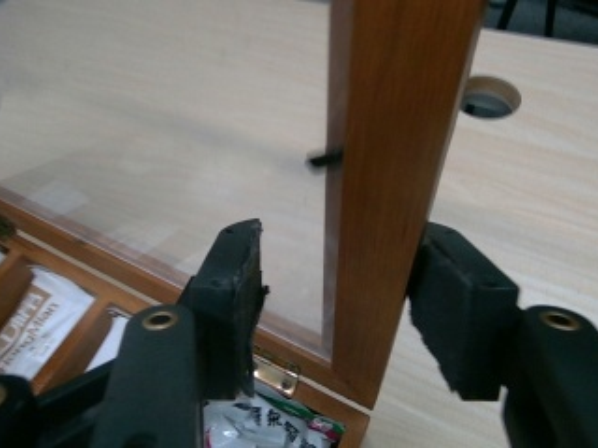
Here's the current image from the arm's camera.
Operator: how far away is the spot at pixel (539, 266) from the camera in this shot
Options: 228 millimeters | 70 millimeters | 126 millimeters
Robot: 228 millimeters
Operator: how far away is the spot at pixel (531, 96) from the camera in this shot
Options: 298 millimeters | 177 millimeters
Robot: 298 millimeters
Operator: how far away is the spot at pixel (468, 116) from the camera in this shot
Options: 425 millimeters | 294 millimeters
Robot: 294 millimeters
Operator: how far away is the spot at pixel (451, 292) from the camera in this shot
Options: 36 millimeters | 340 millimeters | 76 millimeters | 161 millimeters
Robot: 76 millimeters
Operator: how far away is the spot at pixel (423, 129) from the camera in this shot
Options: 30 millimeters | 63 millimeters | 133 millimeters | 280 millimeters
Robot: 63 millimeters
Operator: how far away is the spot at pixel (58, 344) from the camera in this shot
Options: 532 millimeters | 310 millimeters | 105 millimeters | 180 millimeters
Robot: 180 millimeters
Operator: How far away from the viewer does the spot at pixel (555, 178) sit?
Options: 1066 millimeters | 524 millimeters | 2170 millimeters | 257 millimeters
Robot: 257 millimeters
Operator: dist the spot at pixel (555, 178) to the spot at pixel (539, 266)?
Options: 67 millimeters | 110 millimeters | 41 millimeters
Robot: 67 millimeters
